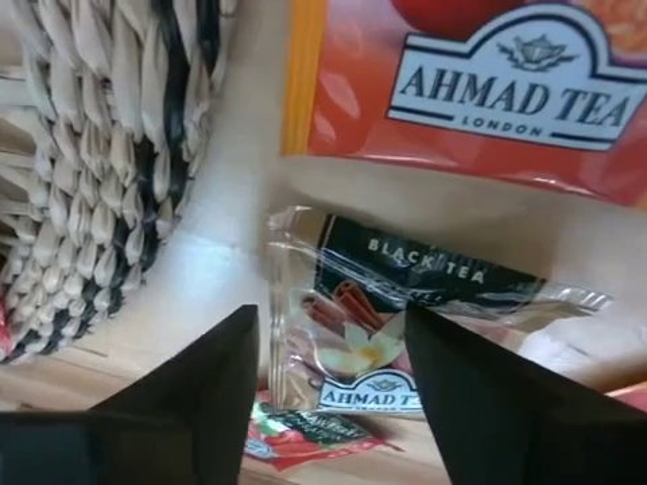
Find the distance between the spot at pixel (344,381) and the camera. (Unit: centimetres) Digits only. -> 12
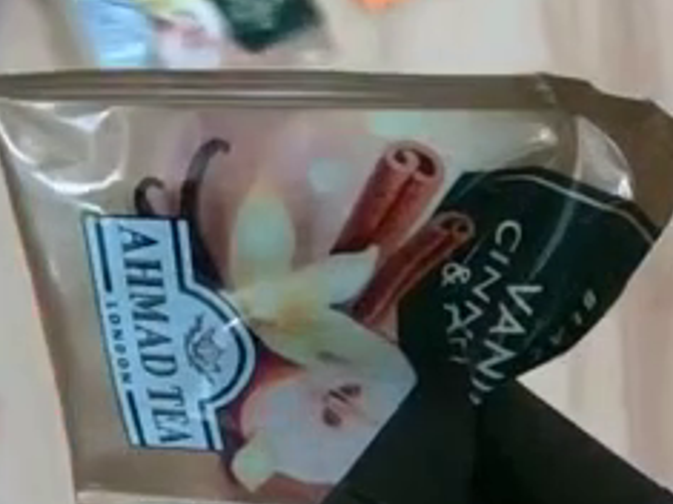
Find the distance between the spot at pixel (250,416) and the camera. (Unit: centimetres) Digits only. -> 11
